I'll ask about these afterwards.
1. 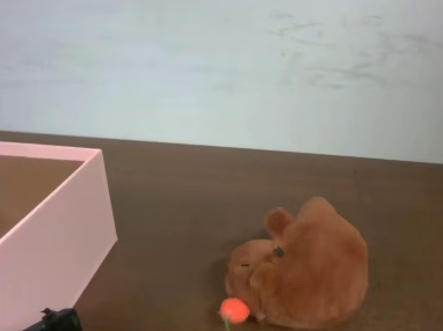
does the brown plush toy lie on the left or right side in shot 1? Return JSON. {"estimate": "right"}
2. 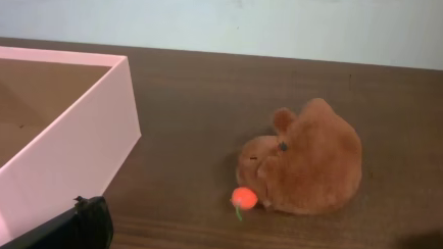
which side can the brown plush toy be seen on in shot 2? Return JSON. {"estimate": "right"}
